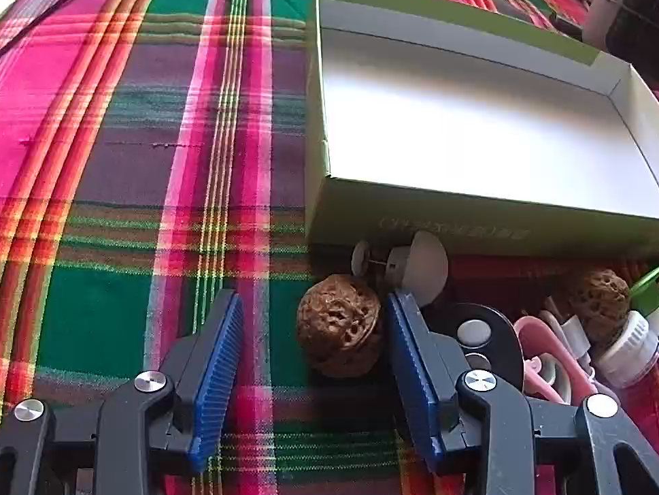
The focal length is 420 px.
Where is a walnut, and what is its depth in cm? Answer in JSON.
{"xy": [339, 333], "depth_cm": 10.8}
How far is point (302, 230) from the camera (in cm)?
14.9
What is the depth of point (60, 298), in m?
0.118
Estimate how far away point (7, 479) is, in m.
0.046
